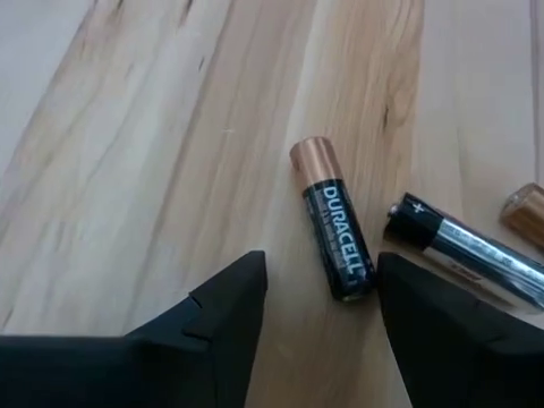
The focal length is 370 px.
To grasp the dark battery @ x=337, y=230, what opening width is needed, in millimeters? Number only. 13
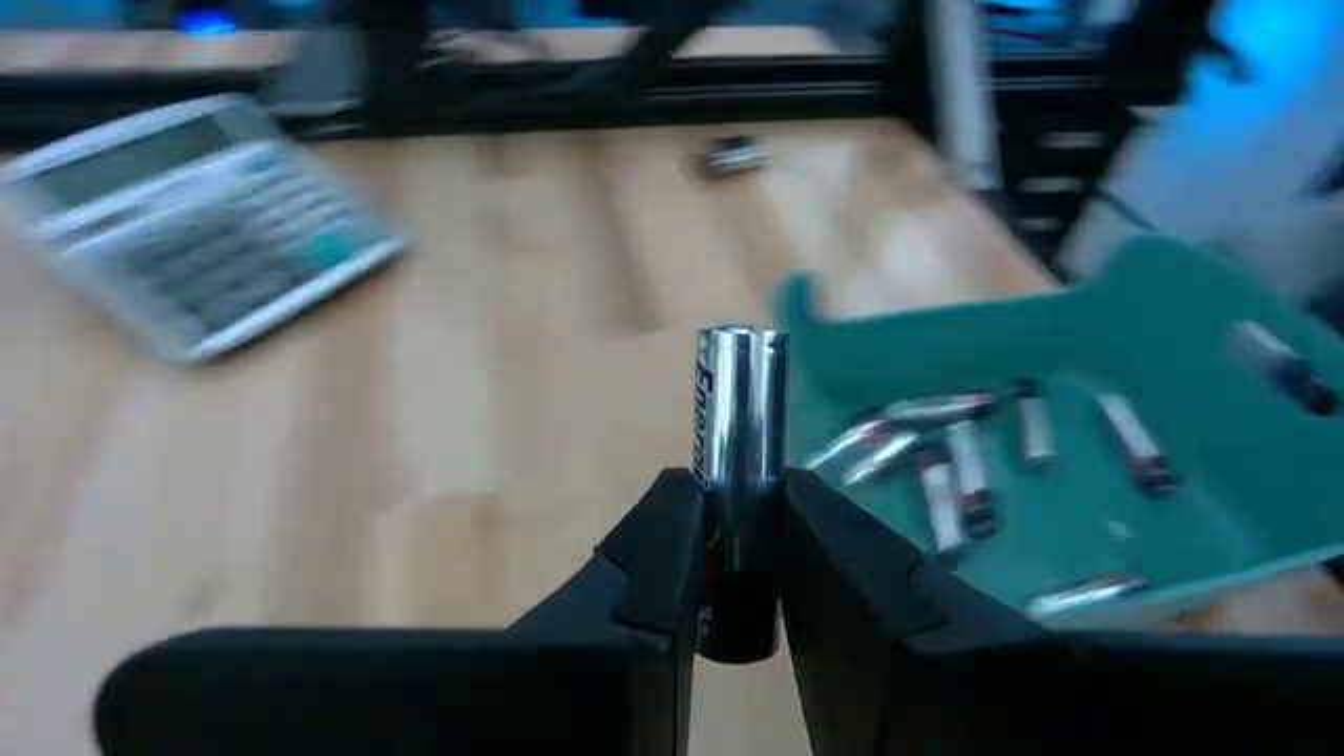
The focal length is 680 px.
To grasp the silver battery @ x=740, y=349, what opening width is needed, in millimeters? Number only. 13
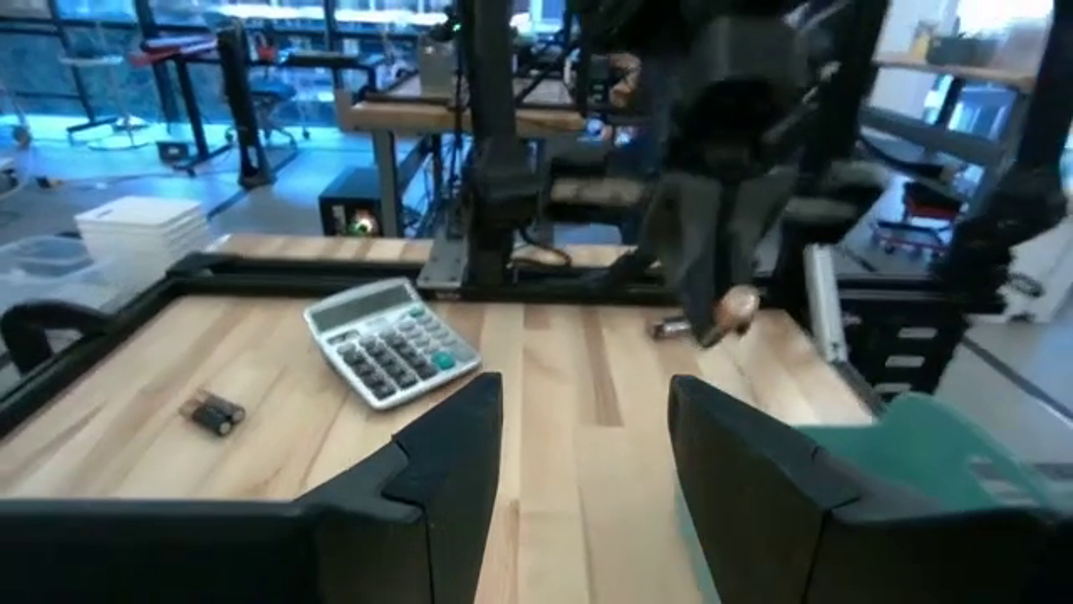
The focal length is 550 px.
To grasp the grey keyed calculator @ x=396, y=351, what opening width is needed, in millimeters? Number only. 118
